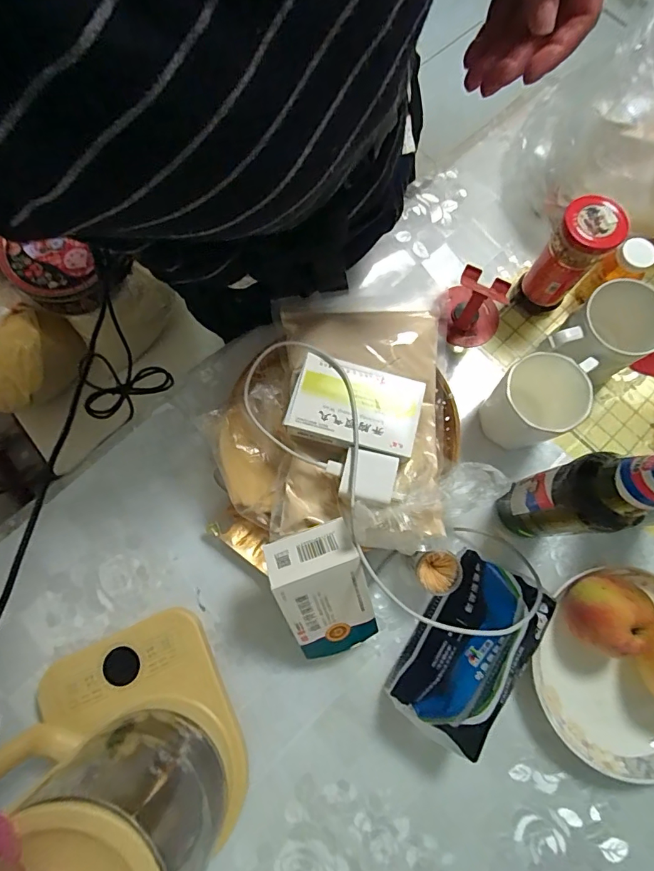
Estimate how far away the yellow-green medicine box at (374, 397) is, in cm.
46.1
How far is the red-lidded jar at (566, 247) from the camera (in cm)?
53.1
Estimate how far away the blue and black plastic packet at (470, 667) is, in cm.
45.5
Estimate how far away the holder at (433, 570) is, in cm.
48.4
